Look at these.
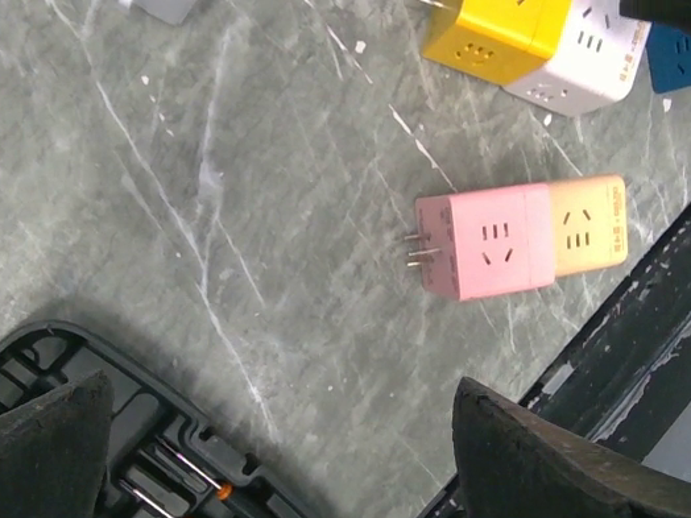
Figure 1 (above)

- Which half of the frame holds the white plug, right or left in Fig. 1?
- Right.
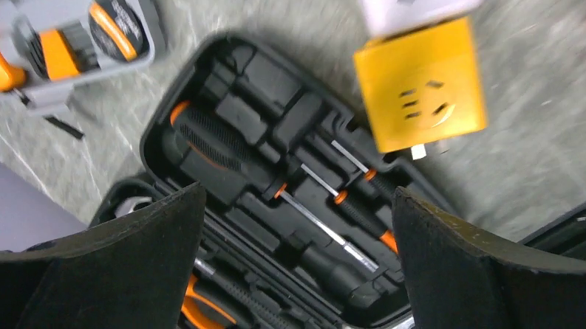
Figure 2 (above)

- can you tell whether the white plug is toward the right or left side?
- Right.
